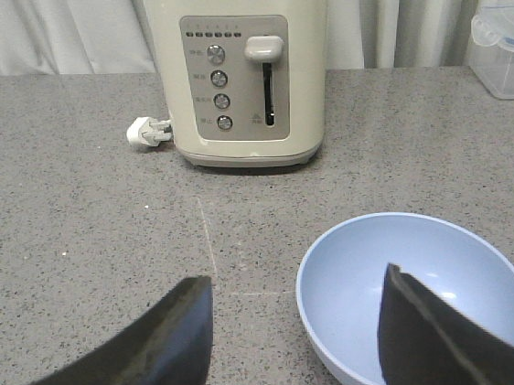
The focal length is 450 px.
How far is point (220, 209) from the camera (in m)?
0.401
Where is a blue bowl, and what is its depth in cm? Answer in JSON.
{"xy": [340, 278], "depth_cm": 30.7}
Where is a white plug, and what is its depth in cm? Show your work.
Pixel: (147, 130)
Edge pixels: (149, 117), (149, 146)
Size in the image = 146 - 117 = 29 px
Physical size ≈ 3.0 cm
Distance = focal length · physical size / size in the image = 450 · 3.0 / 29 = 46.6 cm
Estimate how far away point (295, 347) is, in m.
0.295
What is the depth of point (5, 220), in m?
0.395
